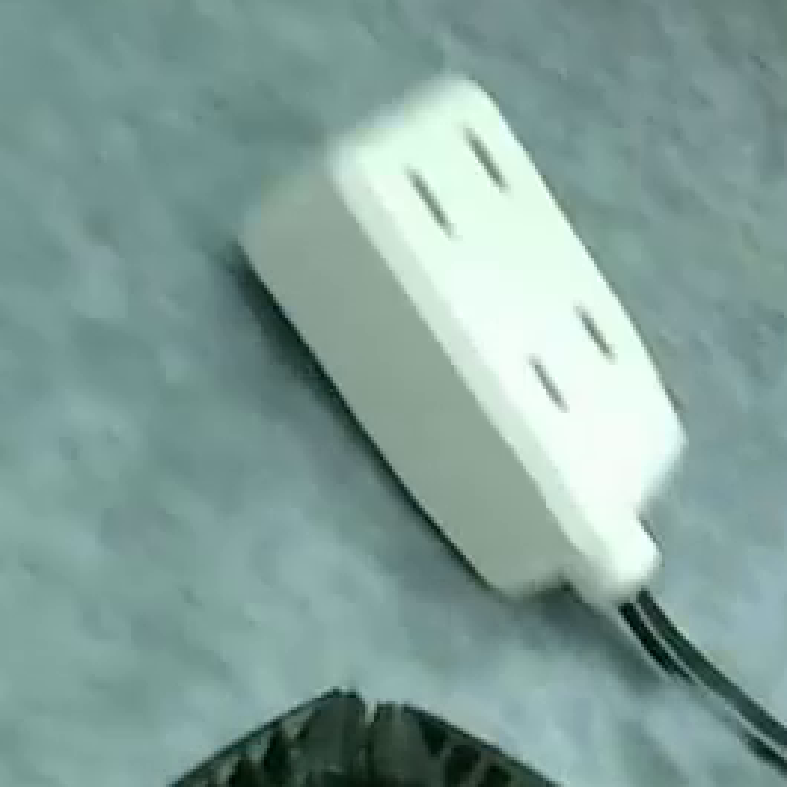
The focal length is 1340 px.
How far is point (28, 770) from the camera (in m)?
0.119
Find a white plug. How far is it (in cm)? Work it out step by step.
Position in the image: (423, 253)
Opposite edges: (342, 138), (640, 586)
Apparent span = sqrt((640 - 342)**2 + (586 - 138)**2) = 538 px
Physical span ~ 6.0 cm
Distance from the camera = focal length * physical span / apparent span = 1340 * 6.0 / 538 = 14.9 cm
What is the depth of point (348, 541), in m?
0.150
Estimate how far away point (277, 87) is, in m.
0.168
